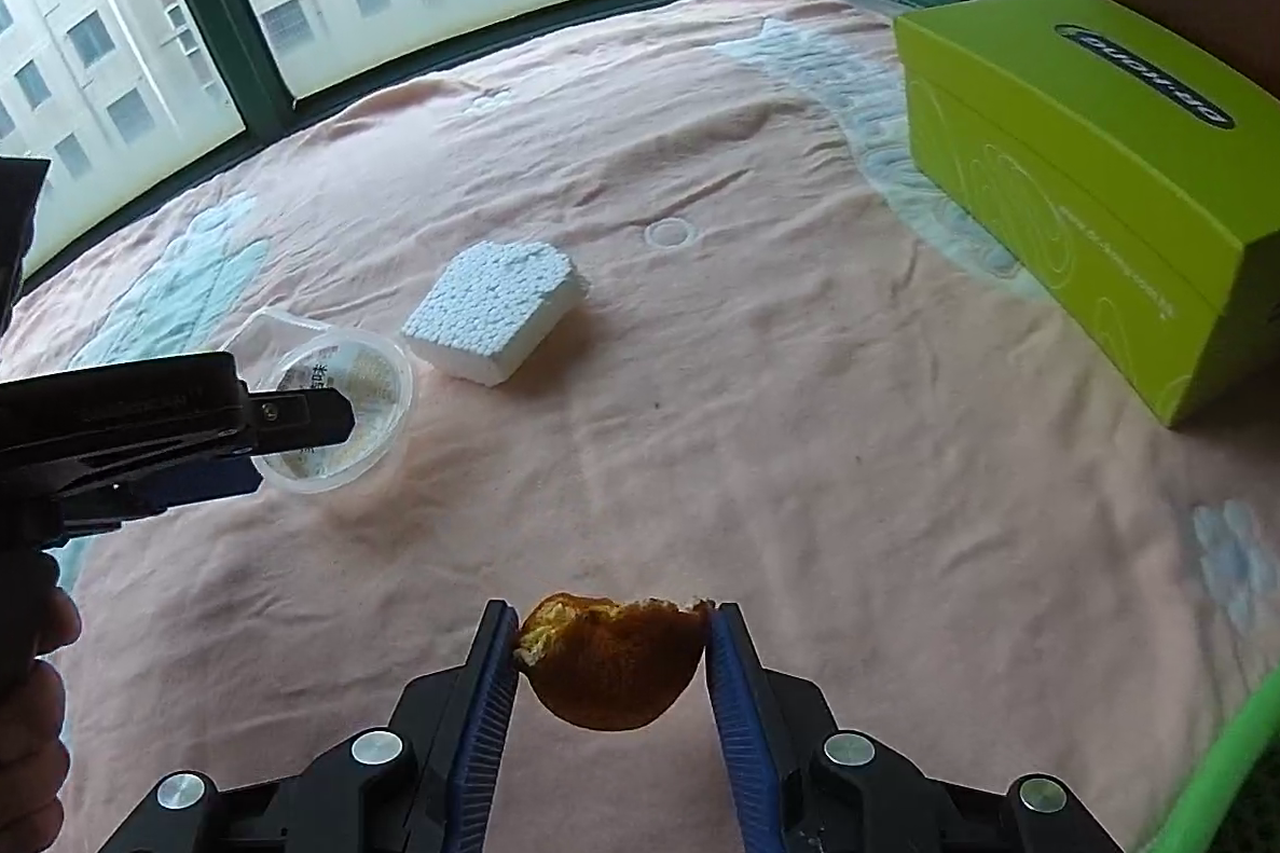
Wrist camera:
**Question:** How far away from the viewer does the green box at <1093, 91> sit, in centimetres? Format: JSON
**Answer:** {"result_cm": 17}

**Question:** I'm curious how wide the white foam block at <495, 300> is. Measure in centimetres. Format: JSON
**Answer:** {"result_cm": 7}

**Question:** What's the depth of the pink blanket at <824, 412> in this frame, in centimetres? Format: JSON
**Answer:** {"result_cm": 22}

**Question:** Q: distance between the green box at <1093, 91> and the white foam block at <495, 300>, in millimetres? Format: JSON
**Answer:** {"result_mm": 254}

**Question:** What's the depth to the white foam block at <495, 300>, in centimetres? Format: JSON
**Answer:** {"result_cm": 26}

